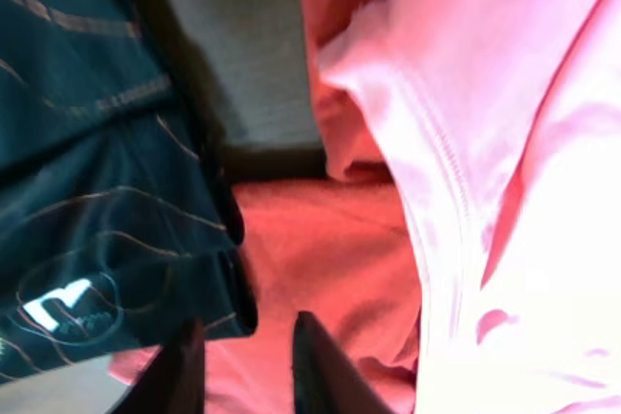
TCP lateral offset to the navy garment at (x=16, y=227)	left 78 mm
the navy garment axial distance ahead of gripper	66 mm
